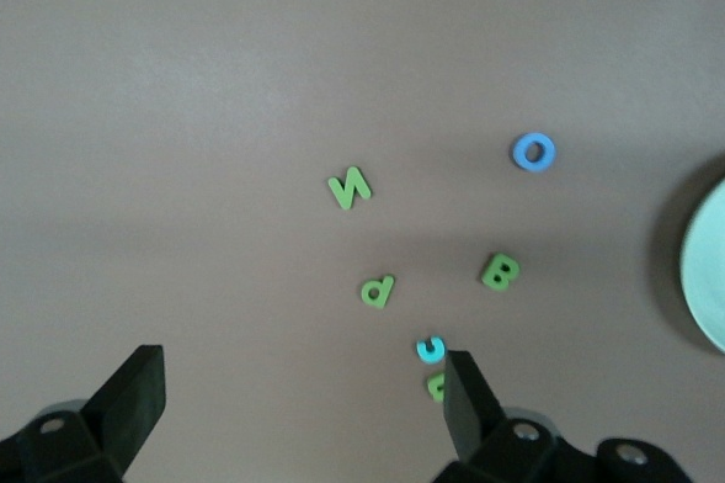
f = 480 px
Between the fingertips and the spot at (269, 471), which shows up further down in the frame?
the spot at (269, 471)
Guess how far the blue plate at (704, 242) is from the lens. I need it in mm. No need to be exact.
410 millimeters
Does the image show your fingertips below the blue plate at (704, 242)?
yes
